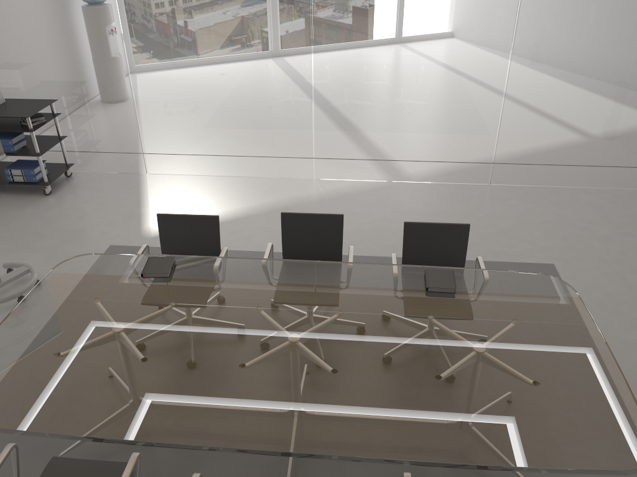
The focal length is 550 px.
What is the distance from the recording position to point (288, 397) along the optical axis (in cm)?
239

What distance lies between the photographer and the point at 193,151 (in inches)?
236

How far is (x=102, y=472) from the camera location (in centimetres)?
242

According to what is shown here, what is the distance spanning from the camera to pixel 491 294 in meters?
3.02

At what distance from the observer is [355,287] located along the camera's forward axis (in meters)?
3.08

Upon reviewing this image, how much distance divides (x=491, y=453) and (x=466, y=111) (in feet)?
13.2

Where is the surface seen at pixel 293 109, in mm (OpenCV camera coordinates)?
(-251, -1326, 5642)

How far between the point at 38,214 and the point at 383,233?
334cm

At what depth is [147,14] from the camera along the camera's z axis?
529cm

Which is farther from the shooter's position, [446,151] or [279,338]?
[446,151]

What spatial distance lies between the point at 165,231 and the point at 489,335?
86.0 inches

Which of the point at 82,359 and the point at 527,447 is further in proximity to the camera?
the point at 82,359

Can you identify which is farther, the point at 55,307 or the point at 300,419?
the point at 55,307

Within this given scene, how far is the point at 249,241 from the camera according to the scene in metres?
4.91

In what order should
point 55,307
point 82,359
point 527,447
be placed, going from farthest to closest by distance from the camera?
point 55,307
point 82,359
point 527,447

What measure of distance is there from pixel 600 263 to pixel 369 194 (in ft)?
7.34

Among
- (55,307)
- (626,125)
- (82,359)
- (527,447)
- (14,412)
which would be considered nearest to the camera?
(527,447)

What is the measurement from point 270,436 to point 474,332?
1.15 metres

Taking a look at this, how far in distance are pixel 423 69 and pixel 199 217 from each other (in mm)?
2870

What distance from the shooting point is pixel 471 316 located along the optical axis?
9.38ft

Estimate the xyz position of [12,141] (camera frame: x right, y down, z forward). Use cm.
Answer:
(-305, -97, 551)

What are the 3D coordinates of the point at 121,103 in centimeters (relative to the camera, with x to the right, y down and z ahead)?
(-206, -142, 578)

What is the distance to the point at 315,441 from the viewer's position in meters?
2.20
